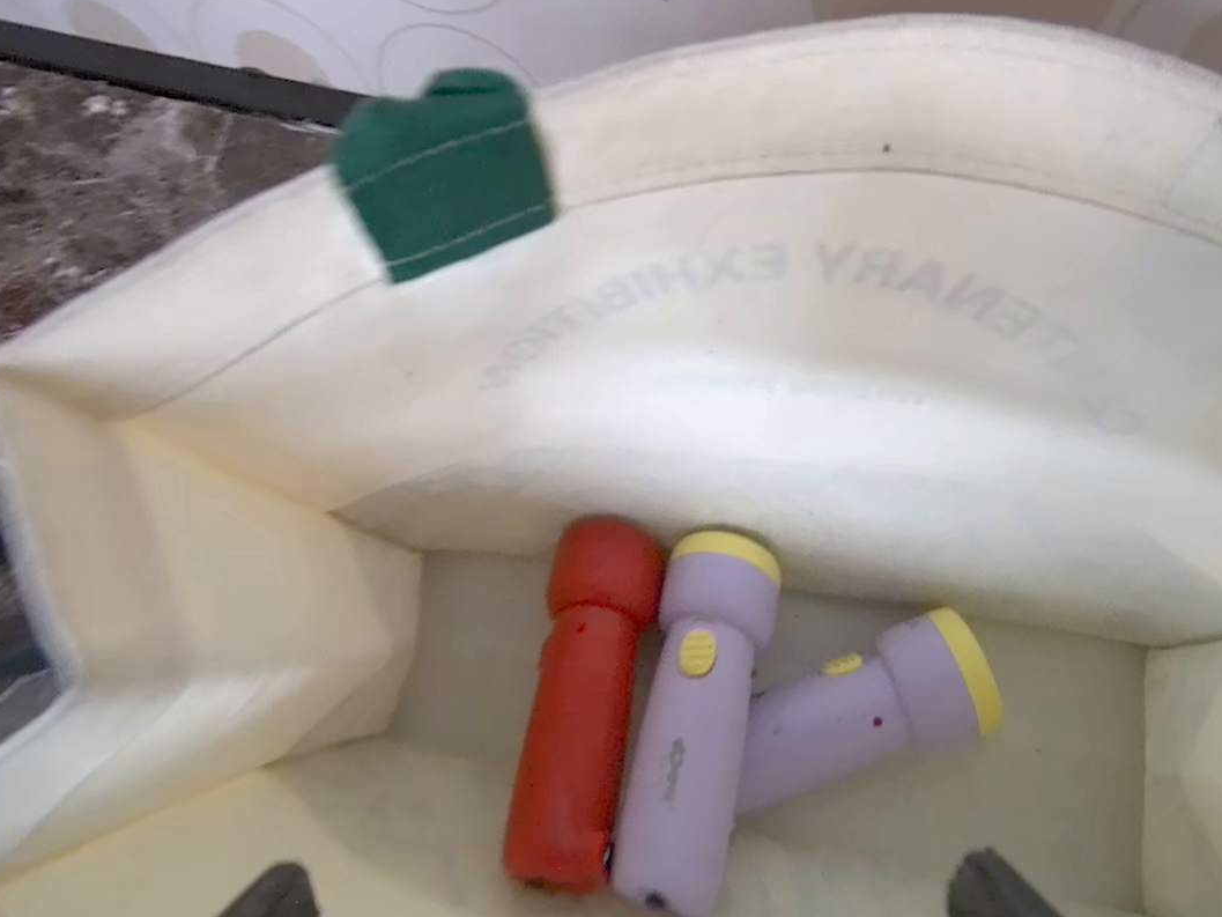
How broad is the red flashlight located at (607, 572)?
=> Around 3.4 cm.
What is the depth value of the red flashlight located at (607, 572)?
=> Around 29.5 cm.
